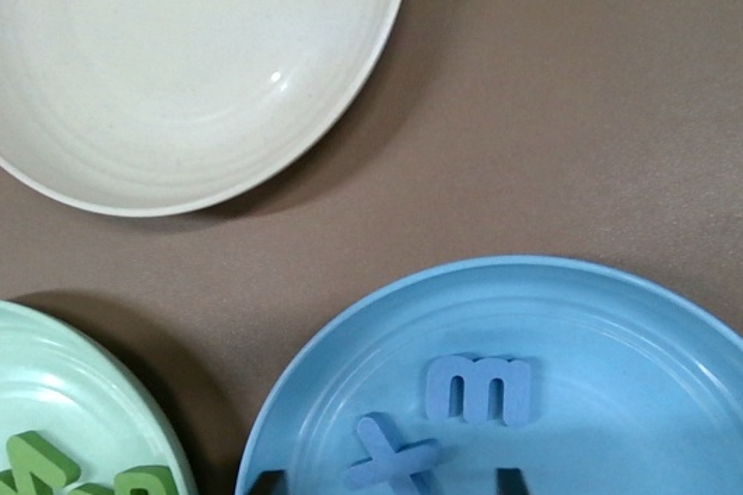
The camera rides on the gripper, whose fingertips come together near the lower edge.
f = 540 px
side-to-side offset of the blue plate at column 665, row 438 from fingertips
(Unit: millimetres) right: 93
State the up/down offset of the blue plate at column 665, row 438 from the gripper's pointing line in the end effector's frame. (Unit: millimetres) up: 7
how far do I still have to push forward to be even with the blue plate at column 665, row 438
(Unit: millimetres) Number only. 22
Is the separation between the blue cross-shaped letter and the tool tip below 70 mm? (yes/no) yes
